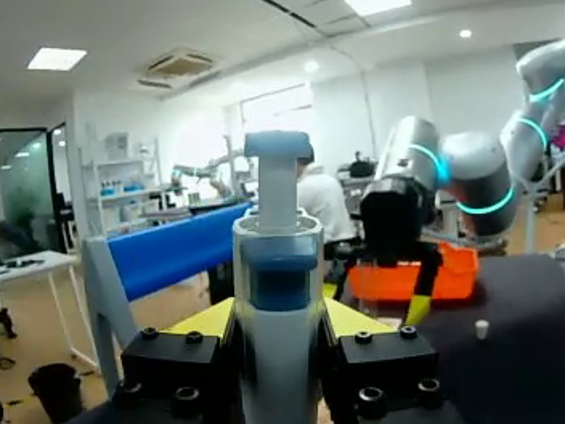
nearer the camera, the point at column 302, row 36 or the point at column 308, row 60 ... point at column 302, row 36
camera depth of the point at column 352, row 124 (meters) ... 5.3
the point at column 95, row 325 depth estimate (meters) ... 0.3
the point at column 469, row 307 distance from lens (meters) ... 0.6
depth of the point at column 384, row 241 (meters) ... 0.4
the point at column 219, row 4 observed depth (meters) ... 2.7
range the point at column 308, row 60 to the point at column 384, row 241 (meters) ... 4.5
